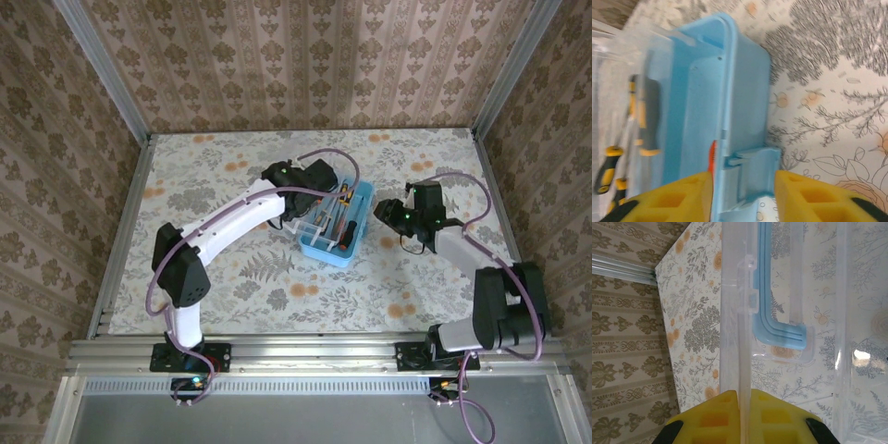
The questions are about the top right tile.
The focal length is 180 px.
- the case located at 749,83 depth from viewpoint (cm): 15.2
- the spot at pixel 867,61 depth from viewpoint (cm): 13.6
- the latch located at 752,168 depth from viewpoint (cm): 15.1
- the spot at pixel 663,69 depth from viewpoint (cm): 16.6
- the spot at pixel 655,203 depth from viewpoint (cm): 6.3
